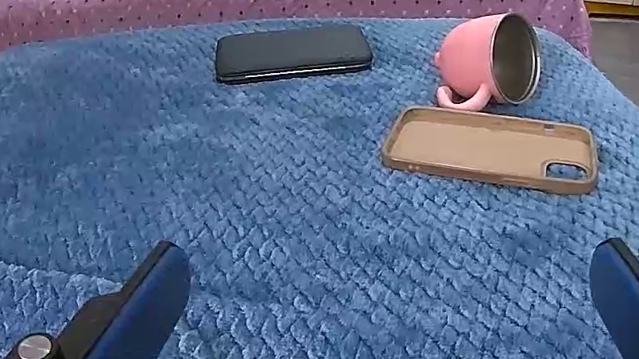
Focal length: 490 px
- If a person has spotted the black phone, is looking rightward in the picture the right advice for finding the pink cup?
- yes
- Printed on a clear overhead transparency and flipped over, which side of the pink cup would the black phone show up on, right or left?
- right
